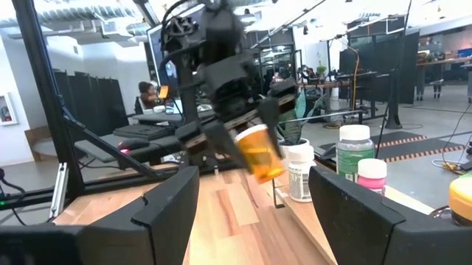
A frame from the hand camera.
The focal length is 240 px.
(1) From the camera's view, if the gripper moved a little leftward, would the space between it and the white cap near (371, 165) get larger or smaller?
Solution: larger
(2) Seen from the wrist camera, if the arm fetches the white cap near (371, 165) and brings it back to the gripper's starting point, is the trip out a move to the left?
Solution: no
